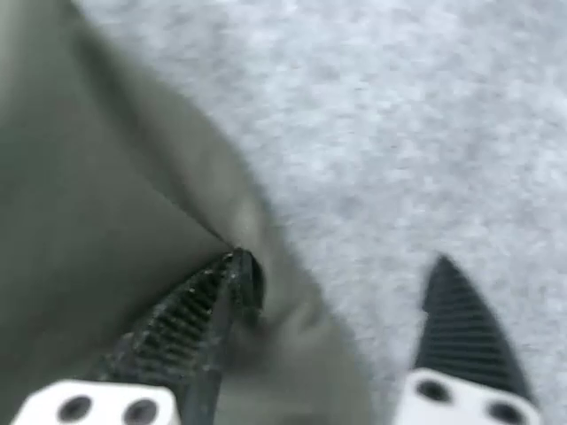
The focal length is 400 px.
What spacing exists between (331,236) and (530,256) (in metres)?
0.078

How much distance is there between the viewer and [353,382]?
0.473 feet

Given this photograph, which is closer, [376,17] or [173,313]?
[173,313]

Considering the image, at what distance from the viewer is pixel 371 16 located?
0.445 ft

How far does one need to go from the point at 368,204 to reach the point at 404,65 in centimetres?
5.0

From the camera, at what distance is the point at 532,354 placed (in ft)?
0.521

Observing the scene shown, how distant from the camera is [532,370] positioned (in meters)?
0.160

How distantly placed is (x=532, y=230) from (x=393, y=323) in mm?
64

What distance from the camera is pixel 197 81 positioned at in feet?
0.438

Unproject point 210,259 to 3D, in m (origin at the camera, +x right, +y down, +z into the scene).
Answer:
(-0.023, 0.018, 0.135)

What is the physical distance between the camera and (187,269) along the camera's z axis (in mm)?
134

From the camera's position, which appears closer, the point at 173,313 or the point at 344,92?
the point at 173,313

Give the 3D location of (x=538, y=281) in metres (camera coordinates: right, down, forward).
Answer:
(0.100, 0.029, 0.156)

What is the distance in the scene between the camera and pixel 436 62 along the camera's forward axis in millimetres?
140

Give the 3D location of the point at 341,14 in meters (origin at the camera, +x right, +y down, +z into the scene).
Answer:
(0.021, -0.064, 0.134)

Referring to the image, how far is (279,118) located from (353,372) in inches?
3.68

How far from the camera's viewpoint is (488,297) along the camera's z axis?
15.3 centimetres

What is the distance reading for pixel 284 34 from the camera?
133mm

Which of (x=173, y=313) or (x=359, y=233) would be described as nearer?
(x=173, y=313)

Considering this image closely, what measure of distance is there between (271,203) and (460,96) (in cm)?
7.7

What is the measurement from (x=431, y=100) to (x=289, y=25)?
55 millimetres
